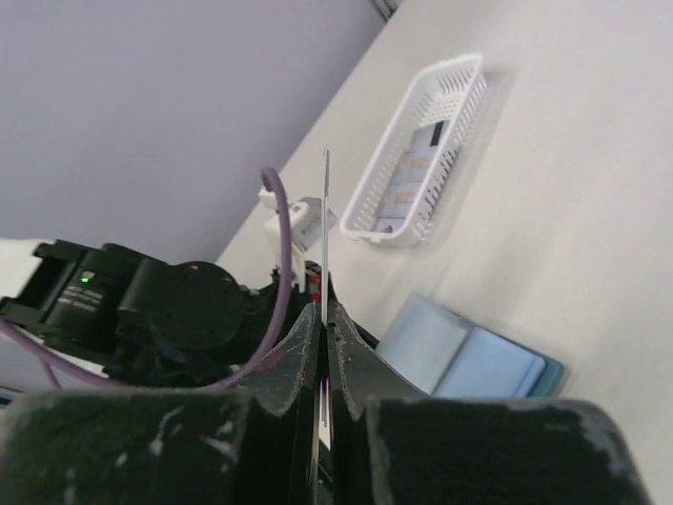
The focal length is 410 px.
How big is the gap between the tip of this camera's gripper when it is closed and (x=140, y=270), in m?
0.148

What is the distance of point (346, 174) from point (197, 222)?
0.340 meters

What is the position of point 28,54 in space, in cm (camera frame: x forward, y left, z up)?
(59.4, 44.8, 29.4)

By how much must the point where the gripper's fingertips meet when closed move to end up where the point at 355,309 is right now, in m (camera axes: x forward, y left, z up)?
(0.320, -0.026, -0.041)

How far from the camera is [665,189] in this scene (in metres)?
0.319

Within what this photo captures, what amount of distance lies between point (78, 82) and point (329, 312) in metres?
0.706

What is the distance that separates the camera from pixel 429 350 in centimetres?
37.0

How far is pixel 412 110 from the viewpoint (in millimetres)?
568

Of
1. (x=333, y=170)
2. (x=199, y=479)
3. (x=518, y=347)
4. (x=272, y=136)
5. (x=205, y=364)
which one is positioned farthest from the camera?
(x=272, y=136)

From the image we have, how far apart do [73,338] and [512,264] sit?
1.155 feet

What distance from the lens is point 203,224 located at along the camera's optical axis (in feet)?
2.660

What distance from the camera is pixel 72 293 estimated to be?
0.281 metres

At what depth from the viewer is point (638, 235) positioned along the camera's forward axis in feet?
1.031

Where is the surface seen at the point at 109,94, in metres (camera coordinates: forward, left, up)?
(0.663, 0.368, 0.263)

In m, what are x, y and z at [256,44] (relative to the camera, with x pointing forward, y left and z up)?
(0.767, 0.150, 0.396)

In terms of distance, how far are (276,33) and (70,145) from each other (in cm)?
41.8

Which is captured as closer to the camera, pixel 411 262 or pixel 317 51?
pixel 411 262

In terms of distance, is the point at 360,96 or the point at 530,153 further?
the point at 360,96

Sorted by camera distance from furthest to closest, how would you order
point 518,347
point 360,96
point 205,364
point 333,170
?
point 360,96 → point 333,170 → point 518,347 → point 205,364

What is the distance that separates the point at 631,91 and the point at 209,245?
0.708m

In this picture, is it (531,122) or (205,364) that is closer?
(205,364)

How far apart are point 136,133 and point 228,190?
0.635ft

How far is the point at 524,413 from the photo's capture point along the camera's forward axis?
0.033 metres

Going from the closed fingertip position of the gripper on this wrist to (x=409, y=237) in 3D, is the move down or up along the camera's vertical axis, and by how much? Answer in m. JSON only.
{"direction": "up", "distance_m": 0.040}

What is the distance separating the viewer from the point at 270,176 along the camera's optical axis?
0.290 meters

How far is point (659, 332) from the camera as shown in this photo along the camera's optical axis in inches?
10.78

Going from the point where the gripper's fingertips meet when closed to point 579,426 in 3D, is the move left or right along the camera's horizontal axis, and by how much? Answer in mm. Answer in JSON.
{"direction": "right", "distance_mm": 23}
